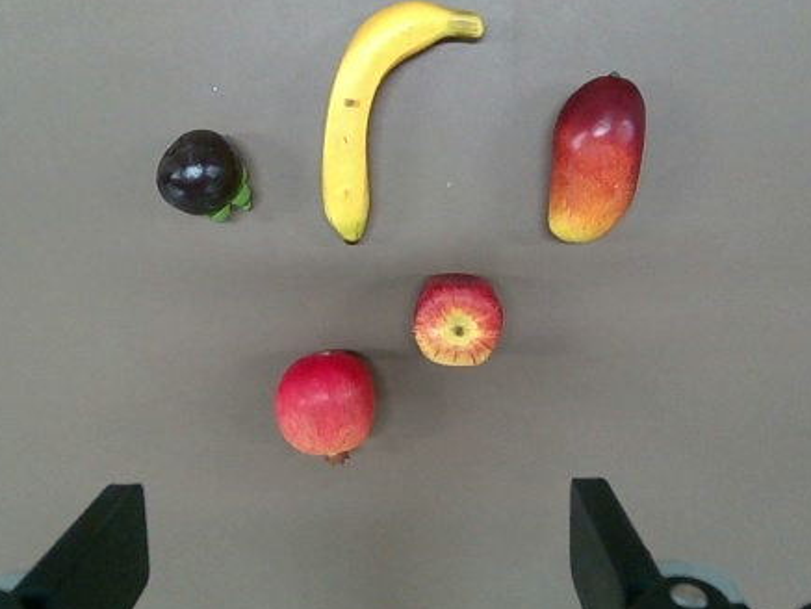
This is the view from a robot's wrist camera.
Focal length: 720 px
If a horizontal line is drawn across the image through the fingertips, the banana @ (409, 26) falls above it.
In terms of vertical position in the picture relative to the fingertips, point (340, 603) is further down.
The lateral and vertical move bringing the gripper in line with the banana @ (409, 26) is 10 mm right and 171 mm up.
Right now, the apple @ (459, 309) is 353 mm from the gripper tips.
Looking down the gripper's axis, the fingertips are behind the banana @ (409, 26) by 359 mm.
